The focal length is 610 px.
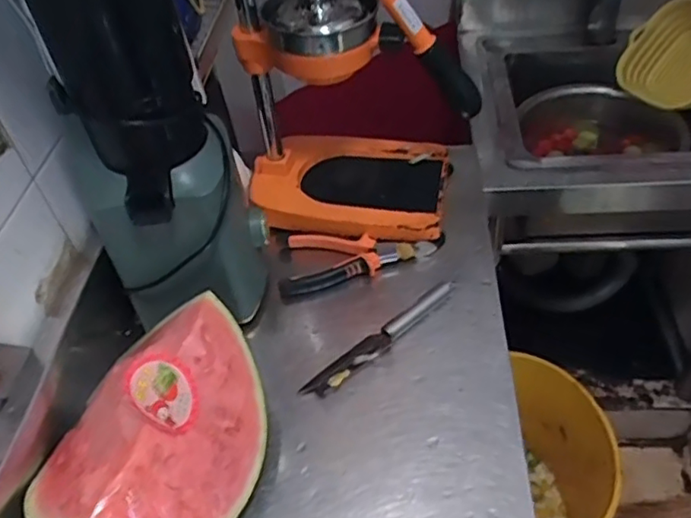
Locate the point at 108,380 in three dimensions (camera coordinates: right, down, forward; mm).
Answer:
(-212, 109, 545)

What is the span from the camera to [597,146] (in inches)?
41.51

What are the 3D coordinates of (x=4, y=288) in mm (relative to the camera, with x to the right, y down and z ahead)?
(-304, 26, 544)

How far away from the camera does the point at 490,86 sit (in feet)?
3.751

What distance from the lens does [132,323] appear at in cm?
69.5

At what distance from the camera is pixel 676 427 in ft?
4.299

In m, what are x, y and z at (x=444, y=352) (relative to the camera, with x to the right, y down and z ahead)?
(0.101, 0.096, 0.627)

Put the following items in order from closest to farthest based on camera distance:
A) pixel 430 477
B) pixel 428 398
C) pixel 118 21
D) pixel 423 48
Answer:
pixel 118 21
pixel 430 477
pixel 428 398
pixel 423 48

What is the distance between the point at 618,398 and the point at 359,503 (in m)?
0.955

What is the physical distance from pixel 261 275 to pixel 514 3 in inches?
30.62

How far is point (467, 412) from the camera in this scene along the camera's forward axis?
0.585 m

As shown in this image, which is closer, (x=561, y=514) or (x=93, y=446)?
(x=93, y=446)

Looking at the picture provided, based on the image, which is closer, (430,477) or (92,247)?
(430,477)

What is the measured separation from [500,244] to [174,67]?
0.648m

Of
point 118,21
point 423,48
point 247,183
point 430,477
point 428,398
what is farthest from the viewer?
point 247,183

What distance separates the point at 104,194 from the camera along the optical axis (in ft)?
1.839

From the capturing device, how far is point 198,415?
0.491 meters

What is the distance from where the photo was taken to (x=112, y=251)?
1.941 ft

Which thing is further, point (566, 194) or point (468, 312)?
point (566, 194)

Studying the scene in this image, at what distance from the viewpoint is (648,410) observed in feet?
4.186

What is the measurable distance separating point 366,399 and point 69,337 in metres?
0.328

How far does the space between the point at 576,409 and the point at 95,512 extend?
3.150ft

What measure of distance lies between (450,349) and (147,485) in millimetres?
321
